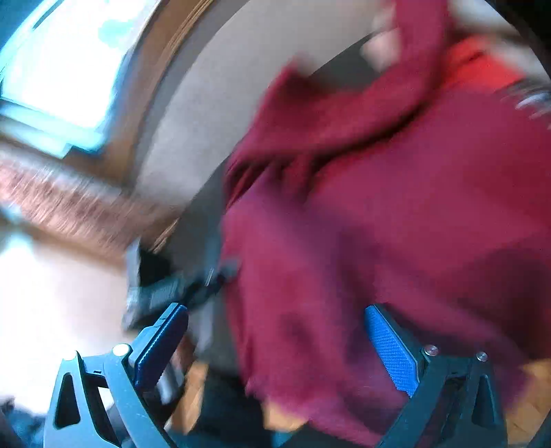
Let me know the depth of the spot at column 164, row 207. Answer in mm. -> roughly 781 mm
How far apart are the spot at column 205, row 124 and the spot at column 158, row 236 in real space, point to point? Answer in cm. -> roughly 61.1 cm
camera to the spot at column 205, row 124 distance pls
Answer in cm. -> roughly 55.2 cm
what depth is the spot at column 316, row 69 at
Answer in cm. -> roughly 40.2 cm
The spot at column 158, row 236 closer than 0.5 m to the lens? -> no
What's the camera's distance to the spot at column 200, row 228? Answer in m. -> roughly 0.603 m
